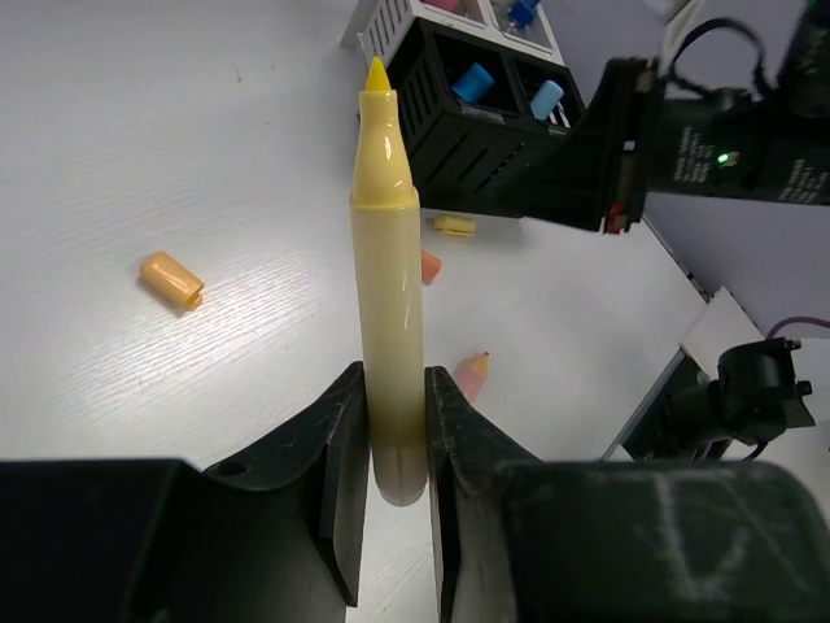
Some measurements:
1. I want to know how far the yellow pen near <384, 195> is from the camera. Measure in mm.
about 97 millimetres
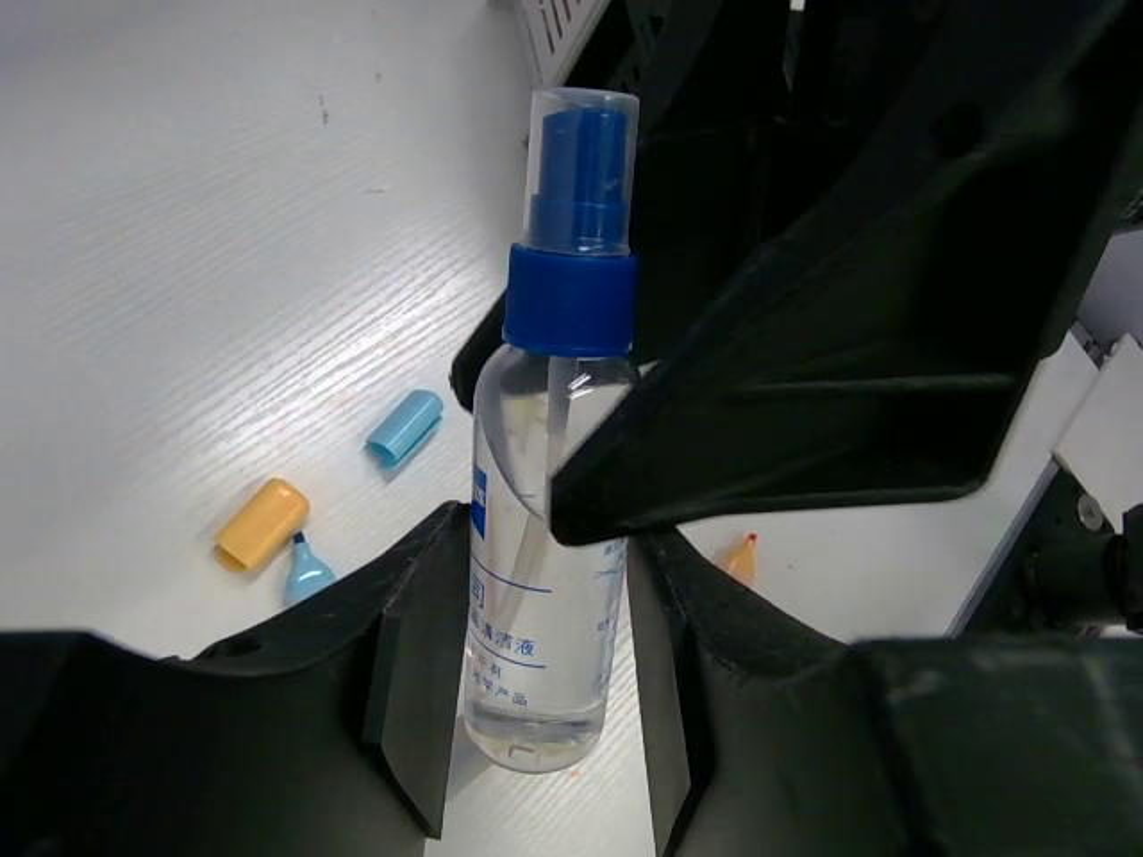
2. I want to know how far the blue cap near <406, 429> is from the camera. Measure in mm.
about 350 millimetres
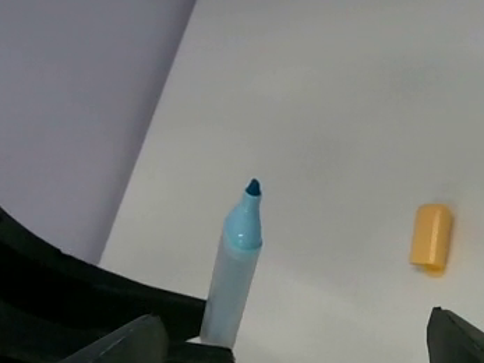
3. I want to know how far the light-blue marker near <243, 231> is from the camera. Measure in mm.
about 210 millimetres
